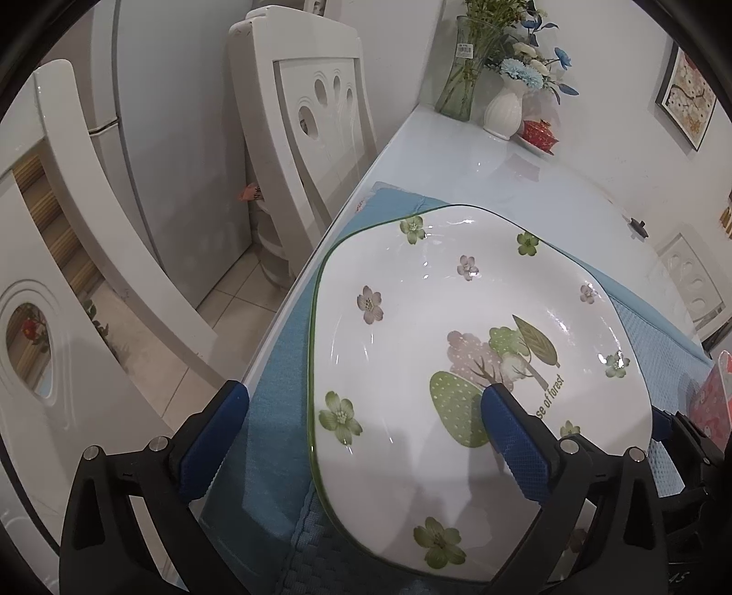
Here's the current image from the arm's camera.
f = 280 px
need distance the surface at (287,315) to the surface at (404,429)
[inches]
2.7 in
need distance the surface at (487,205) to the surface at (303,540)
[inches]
12.2 in
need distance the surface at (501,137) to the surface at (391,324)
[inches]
27.0 in
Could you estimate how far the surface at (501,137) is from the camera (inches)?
21.6 in
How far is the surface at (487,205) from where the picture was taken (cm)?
26.5 cm
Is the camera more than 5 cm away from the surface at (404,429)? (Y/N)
Y
